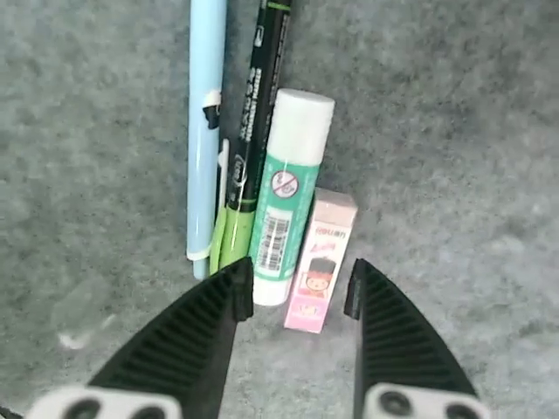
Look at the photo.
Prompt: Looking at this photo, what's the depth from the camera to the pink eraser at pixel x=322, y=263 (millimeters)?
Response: About 157mm.

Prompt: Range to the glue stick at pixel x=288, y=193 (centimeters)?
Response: About 14.0cm.

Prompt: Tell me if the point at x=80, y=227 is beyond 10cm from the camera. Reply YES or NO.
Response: YES.

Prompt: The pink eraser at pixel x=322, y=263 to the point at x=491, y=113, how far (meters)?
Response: About 0.085m.

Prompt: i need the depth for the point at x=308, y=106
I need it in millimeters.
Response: About 129mm.

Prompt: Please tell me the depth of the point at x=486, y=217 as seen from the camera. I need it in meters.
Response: About 0.167m.

